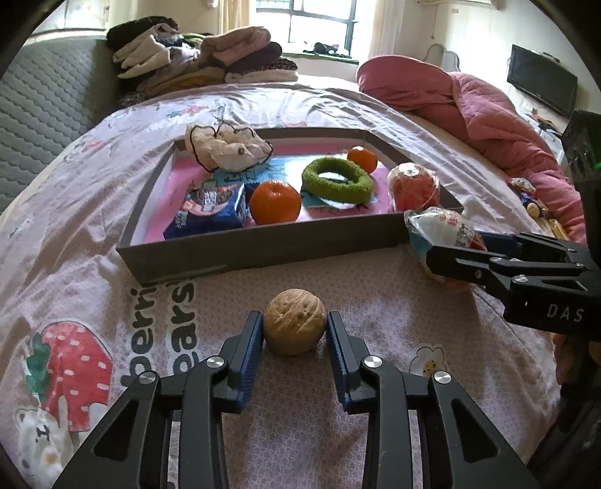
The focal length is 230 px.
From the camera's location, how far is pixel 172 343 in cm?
11.8

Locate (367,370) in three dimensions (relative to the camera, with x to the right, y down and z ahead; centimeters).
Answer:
(2.5, 4.1, 7.4)

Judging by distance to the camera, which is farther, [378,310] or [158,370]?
[378,310]

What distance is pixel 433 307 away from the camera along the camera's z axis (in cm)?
14.5

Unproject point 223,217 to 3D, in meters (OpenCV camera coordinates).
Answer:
(-0.051, -0.028, 0.153)

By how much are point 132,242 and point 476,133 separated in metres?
0.791

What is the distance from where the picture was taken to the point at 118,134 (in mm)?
375

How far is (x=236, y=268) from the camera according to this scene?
16.1cm

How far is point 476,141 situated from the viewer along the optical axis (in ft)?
1.614

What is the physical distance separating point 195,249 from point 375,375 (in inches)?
4.94

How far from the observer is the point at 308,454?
8.6 centimetres

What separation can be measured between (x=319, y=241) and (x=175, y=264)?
10.1 cm

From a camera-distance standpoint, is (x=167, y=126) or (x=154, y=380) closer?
(x=154, y=380)

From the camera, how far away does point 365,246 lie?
17.5 centimetres

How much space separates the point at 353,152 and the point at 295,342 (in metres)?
0.230

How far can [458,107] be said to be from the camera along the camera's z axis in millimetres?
518

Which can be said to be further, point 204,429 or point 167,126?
point 167,126

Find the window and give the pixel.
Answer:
(319,22)
